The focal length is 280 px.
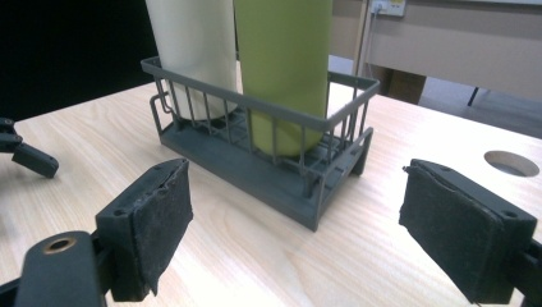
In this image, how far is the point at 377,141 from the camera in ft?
1.147

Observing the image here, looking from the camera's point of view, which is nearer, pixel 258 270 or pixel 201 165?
pixel 258 270

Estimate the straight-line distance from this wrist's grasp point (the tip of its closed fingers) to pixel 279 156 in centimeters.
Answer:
13.1

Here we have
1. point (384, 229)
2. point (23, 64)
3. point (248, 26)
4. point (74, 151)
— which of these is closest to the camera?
point (248, 26)

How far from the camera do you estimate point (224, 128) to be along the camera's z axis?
291mm

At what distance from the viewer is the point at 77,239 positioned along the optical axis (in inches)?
2.40

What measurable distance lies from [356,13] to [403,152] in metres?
1.531

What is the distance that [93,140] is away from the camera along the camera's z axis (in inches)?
14.43

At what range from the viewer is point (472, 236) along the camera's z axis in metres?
0.070

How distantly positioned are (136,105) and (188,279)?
1.123 feet

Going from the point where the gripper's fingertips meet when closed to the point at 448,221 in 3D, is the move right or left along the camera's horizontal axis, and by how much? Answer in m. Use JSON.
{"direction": "right", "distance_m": 0.041}

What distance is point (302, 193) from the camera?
246 millimetres

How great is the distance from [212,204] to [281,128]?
0.103 m

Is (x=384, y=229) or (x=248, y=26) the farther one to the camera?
(x=384, y=229)

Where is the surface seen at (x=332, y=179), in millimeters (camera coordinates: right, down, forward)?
(56, 24, 249)

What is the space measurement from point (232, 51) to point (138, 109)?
0.772ft

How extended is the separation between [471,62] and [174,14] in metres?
1.578

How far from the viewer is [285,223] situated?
244mm

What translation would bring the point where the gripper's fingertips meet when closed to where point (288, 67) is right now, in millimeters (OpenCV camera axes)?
(3, -66, 80)

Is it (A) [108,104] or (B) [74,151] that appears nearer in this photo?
(B) [74,151]

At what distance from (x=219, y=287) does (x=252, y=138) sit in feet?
0.394

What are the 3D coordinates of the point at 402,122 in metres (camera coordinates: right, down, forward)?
(0.185, -0.044, 0.389)

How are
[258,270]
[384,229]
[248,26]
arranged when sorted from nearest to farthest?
[248,26], [258,270], [384,229]

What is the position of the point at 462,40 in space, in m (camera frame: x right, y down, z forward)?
(0.927, -0.547, 1.334)

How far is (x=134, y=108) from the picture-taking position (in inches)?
17.48

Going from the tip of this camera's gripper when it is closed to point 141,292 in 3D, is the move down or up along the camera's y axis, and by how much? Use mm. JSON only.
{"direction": "down", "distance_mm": 28}

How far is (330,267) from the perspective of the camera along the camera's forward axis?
0.208m
